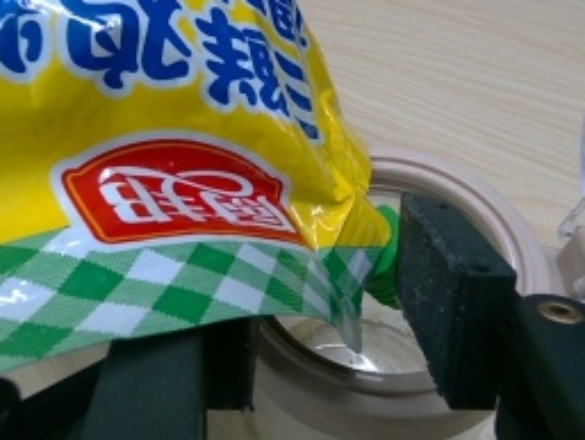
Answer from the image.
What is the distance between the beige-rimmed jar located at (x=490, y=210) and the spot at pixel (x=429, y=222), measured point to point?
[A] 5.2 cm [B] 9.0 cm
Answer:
A
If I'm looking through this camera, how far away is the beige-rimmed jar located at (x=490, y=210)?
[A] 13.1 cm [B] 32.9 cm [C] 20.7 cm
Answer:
A
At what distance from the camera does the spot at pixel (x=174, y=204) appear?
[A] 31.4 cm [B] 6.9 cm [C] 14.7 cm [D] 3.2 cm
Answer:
B
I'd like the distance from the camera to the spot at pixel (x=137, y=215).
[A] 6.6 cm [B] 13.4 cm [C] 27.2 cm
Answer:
A
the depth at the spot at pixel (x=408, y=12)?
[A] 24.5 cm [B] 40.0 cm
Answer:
B
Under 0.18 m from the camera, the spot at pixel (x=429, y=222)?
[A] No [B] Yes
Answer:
B
